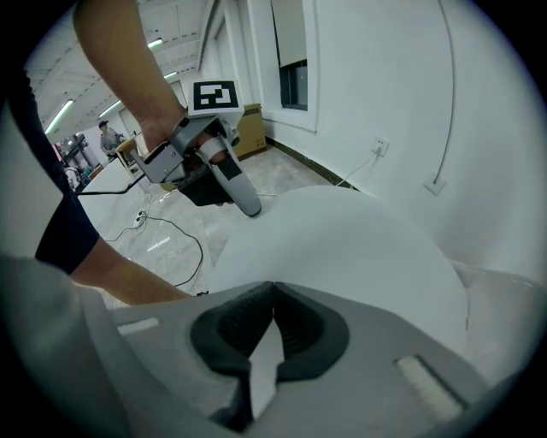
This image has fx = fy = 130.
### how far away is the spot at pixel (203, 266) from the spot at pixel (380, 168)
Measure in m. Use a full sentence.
The Euclidean distance from the spot at pixel (380, 168) to the spot at pixel (203, 266) measures 1.191 meters.

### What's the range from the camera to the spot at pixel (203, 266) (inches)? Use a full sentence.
Along the camera's viewing axis, the spot at pixel (203, 266) is 26.2 inches out.

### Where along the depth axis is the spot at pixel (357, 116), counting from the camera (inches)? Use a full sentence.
The distance from the camera to the spot at pixel (357, 116) is 22.8 inches.

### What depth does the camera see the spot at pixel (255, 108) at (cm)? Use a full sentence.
Looking through the camera, the spot at pixel (255, 108) is about 111.9 centimeters away.

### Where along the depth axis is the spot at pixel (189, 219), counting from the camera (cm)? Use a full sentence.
The range from the camera to the spot at pixel (189, 219) is 91.7 centimeters.

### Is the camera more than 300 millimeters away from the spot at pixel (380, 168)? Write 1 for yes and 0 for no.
1

